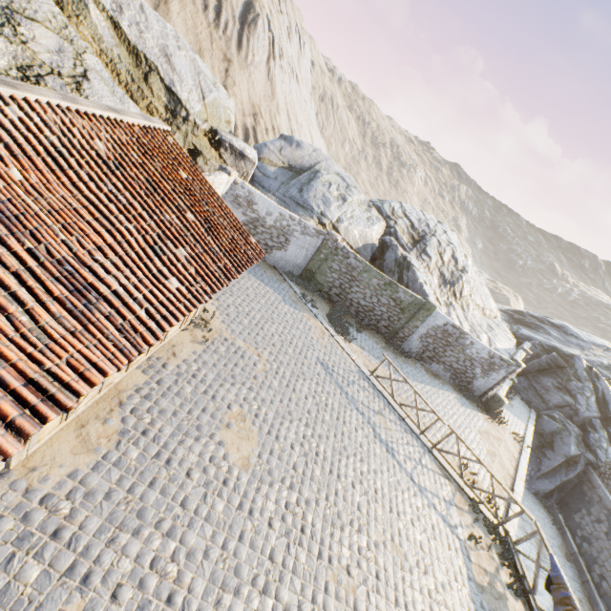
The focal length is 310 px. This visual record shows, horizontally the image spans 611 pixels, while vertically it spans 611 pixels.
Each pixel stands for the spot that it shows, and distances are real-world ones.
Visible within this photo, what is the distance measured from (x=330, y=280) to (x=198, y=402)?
10665mm

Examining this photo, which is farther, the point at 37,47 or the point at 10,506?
the point at 37,47

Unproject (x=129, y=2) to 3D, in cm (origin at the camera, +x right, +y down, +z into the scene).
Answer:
(-698, -1201, 1210)

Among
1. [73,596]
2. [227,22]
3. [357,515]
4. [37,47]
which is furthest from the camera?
[227,22]

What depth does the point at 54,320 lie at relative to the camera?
3.48m

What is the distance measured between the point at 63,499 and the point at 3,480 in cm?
90

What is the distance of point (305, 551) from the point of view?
251 inches

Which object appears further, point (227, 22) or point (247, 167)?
point (227, 22)

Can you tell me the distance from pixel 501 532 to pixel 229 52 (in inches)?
1654

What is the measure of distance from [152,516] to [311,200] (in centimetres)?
1552

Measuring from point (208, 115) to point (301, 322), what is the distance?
11.0m

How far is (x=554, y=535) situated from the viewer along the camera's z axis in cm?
1772

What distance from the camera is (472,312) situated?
23.9 m

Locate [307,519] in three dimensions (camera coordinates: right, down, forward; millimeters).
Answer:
(54, 4842, 6902)

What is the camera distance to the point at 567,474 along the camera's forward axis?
1970 centimetres

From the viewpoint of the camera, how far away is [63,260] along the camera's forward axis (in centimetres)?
390

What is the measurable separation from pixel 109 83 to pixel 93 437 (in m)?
11.5

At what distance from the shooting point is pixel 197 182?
26.2 ft

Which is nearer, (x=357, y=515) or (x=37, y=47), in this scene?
(x=357, y=515)

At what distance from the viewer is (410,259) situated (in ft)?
63.4

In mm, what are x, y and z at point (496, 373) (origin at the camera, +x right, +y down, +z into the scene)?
(10661, 3802, 17016)

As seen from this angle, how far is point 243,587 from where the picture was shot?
17.5 ft

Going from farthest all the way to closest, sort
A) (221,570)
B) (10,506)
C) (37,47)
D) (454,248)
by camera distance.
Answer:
1. (454,248)
2. (37,47)
3. (221,570)
4. (10,506)
